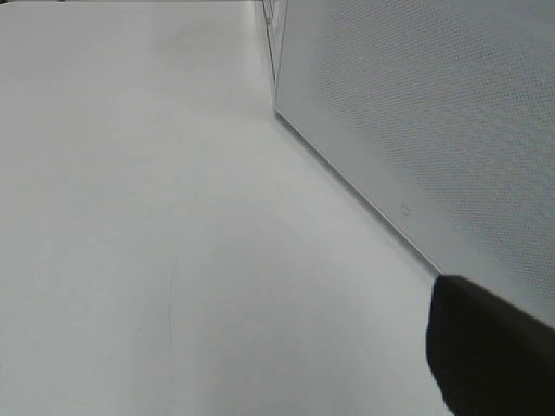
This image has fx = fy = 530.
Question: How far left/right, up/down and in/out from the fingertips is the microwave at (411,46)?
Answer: 13.8 centimeters right, 2.7 centimeters up, 25.7 centimeters forward

